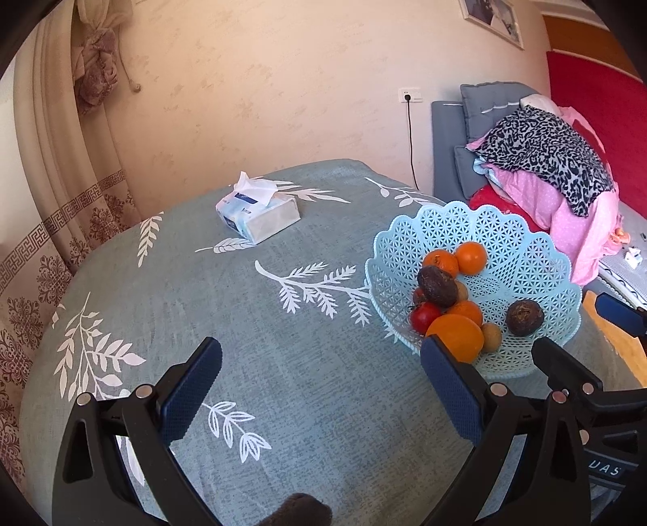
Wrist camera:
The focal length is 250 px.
camera to the spot at <272, 351> distance pls
Measure in centimetres. Digits only. -> 22.2
Work out how far the spot at <385, 225> is from the camera's viewpoint. Measure in centimetres. Digits only. -> 35.3
Is the spot at <375, 435> more in the foreground than the spot at <157, 167>? Return a boolean. -> True
distance the spot at <389, 170> and the spot at <385, 225>
Measure in centimetres. Digits only. -> 116.3
Please determine whether the spot at <259, 227> is closer to the camera than the spot at <483, 105>. Return a boolean. -> True
